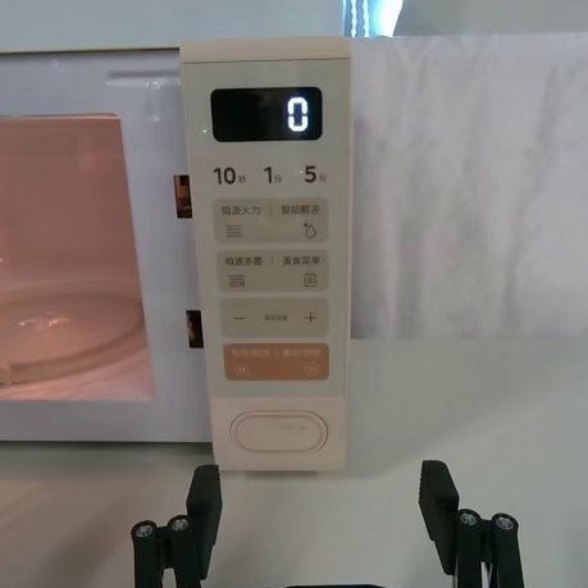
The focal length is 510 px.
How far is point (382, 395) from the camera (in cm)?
41.6
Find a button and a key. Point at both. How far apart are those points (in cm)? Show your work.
Button: pixel (278, 432), depth ≈ 29.6 cm
Key: pixel (274, 363), depth ≈ 28.0 cm
Difference in the image plane ≈ 4.2 cm
Depth difference = 29.6 − 28.0 = 1.6 cm
Total distance = √(difference in the image plane² + depth difference²) = √(4.2² + 1.6²) = 4.5 cm
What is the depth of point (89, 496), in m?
0.305
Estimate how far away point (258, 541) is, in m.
0.273
